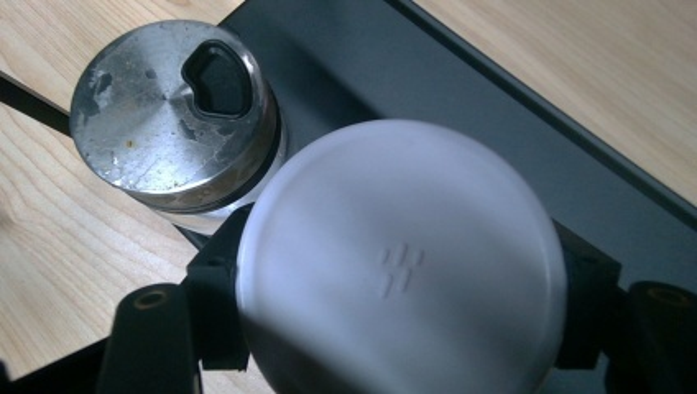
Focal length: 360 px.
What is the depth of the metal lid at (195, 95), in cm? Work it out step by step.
Physical size ≈ 5.4 cm
Edge pixels: (133, 198), (234, 34)
Size in the image = √((234 - 133)² + (198 - 34)²) = 193 px
Depth = focal length · physical size / size in the image = 360 · 5.4 / 193 = 10.1 cm
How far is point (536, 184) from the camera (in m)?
0.205
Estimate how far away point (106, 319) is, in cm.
19.8
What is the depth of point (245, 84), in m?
0.099
